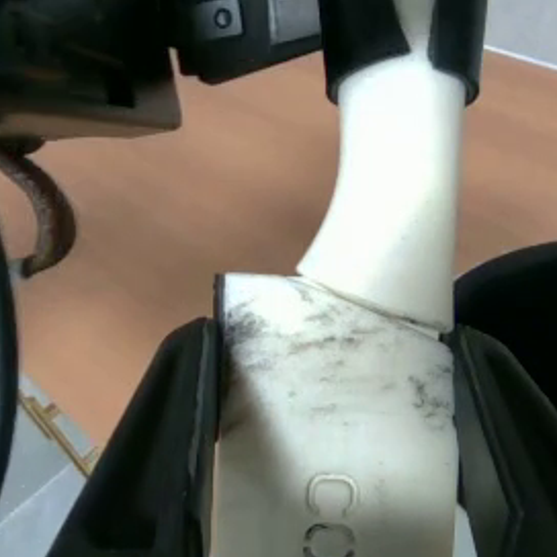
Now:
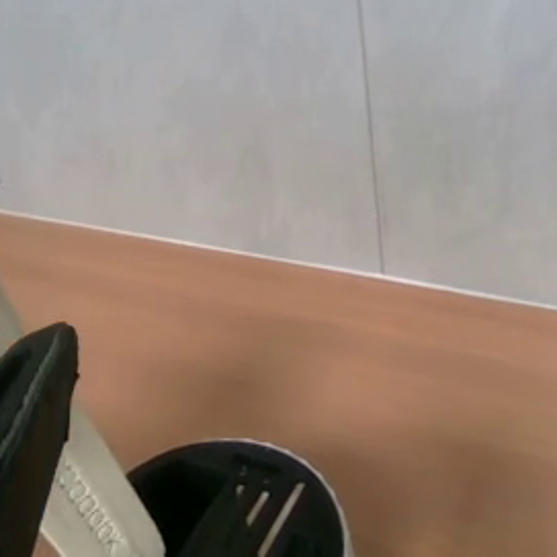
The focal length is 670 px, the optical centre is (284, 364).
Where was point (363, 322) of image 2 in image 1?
out of view
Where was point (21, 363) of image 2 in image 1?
on the gripper
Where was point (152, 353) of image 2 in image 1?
hidden
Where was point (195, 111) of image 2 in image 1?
out of view
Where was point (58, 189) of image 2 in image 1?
out of view
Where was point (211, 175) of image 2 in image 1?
out of view
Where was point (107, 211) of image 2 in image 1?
out of view
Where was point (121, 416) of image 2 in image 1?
hidden
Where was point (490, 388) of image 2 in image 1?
out of view
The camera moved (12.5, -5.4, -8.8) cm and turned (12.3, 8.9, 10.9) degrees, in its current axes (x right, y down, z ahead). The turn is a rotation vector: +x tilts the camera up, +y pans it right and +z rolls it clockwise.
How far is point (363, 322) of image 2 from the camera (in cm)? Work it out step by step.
Match in image 1: out of view, so can't triangulate
Depth ≈ 76.8 cm
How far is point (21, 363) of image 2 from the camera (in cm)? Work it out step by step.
Match in image 1: it moves with the camera, so can't triangulate
Depth ≈ 10.5 cm
